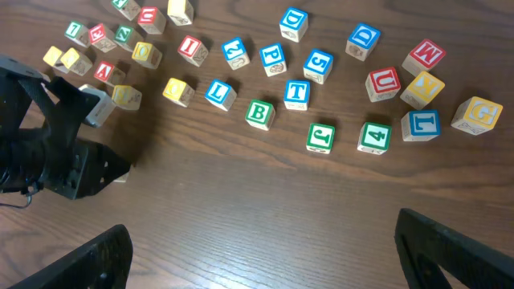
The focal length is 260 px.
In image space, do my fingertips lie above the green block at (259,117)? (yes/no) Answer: No
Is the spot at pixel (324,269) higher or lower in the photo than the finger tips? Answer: Lower
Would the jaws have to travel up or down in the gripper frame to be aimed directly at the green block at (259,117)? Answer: down
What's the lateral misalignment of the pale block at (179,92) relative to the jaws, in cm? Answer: 11.1 to the left
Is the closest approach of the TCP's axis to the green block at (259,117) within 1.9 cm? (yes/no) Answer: No
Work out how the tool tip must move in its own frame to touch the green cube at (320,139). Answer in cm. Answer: 7.9 to the right; 5.7 down; 22.1 forward
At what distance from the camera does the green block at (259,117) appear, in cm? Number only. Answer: 34.2
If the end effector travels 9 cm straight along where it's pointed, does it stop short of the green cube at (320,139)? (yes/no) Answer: Yes
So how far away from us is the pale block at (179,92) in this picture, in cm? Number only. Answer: 37.8
